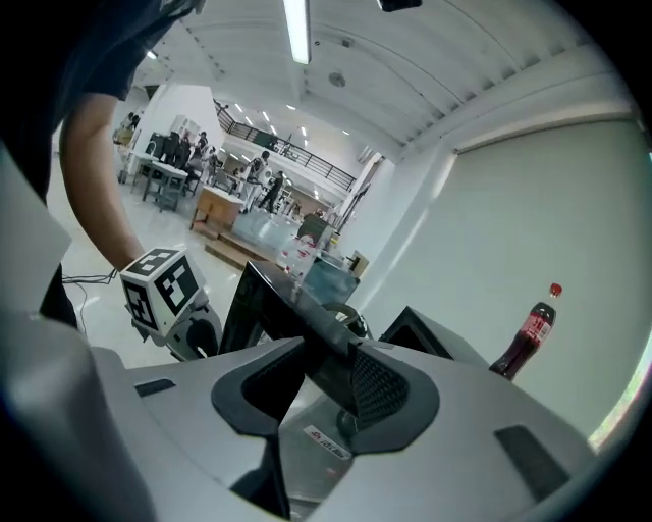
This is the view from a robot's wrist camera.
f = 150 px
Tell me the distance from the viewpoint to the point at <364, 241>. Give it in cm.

196.6 cm

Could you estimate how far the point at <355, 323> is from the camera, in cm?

125.9 cm

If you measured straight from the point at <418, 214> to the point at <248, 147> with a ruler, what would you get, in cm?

463.4 cm

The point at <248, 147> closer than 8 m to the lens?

yep

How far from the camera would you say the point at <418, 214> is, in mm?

1292 mm

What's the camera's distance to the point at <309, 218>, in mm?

2681 mm

